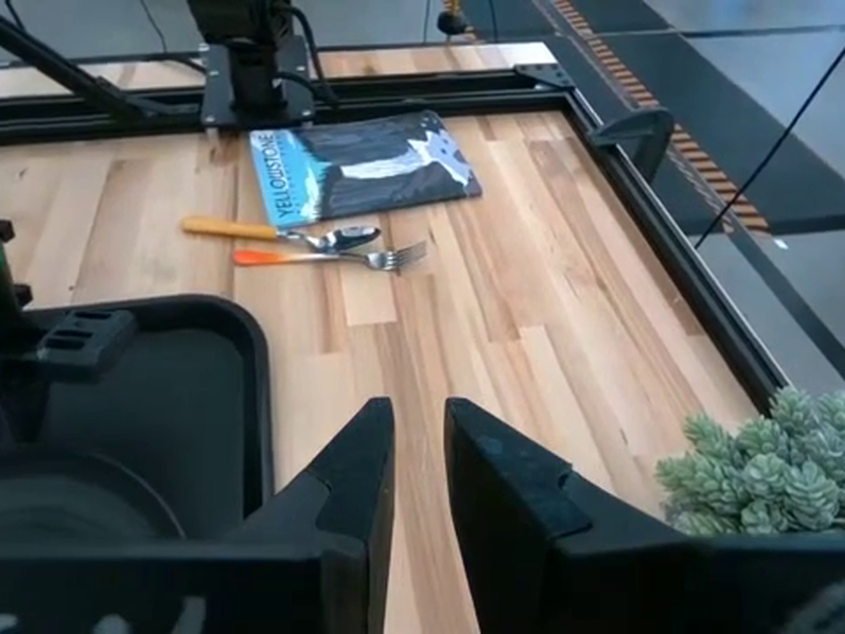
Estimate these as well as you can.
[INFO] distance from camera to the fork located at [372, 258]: 52 centimetres
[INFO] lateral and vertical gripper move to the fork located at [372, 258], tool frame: left by 1 centimetre and down by 7 centimetres
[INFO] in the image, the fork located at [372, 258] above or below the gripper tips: above
